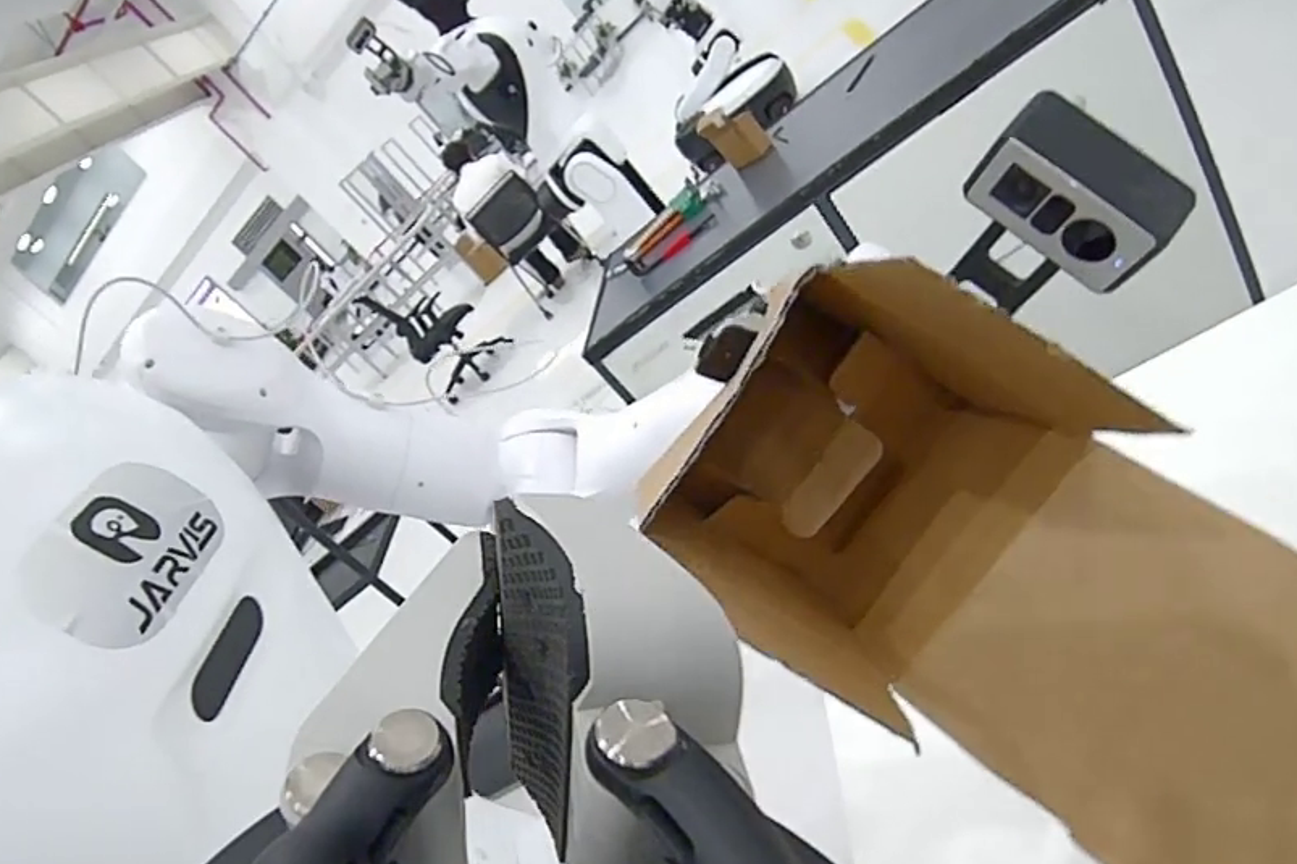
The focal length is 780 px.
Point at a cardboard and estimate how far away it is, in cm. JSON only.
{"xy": [900, 503], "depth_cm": 23.0}
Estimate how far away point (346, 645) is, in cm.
46.4
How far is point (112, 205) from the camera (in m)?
5.960
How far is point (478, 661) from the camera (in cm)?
10.6
